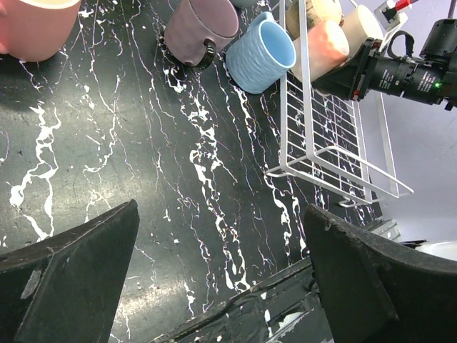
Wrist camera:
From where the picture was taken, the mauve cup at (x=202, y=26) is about 37.1 centimeters away.
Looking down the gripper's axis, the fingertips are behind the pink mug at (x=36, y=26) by 17.9 centimeters.
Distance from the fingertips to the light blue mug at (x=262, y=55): 37.0 centimeters.
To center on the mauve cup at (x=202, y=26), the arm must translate left.
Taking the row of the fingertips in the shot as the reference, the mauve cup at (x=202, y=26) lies above it.
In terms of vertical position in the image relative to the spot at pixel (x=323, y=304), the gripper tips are further up.
